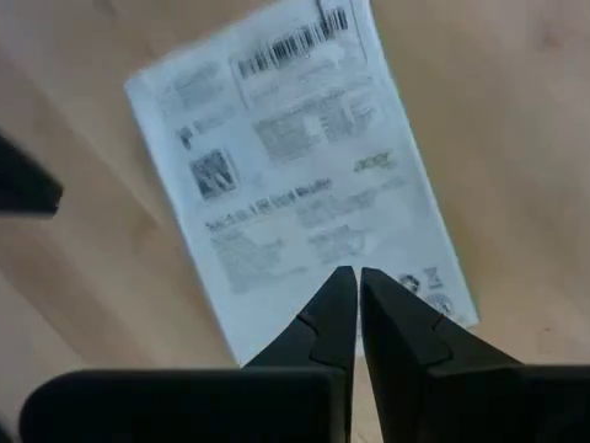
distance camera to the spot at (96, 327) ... 18 centimeters
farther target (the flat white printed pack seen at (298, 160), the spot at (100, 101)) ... the spot at (100, 101)
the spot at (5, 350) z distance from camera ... 20 centimeters
